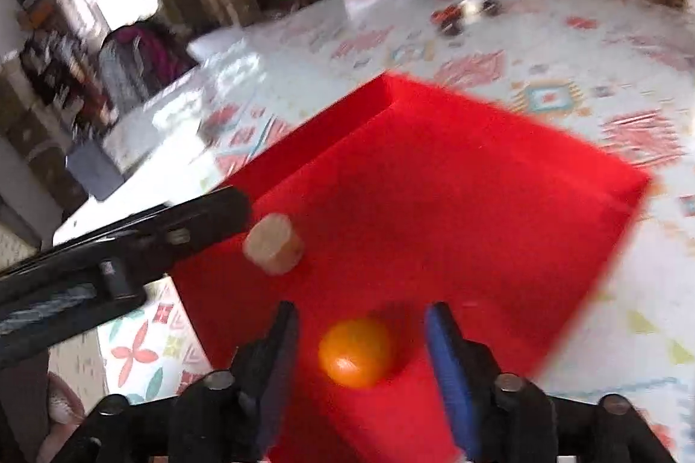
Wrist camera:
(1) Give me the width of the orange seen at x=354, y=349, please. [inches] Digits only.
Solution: 1.3
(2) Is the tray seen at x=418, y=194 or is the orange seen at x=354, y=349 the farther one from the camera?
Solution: tray
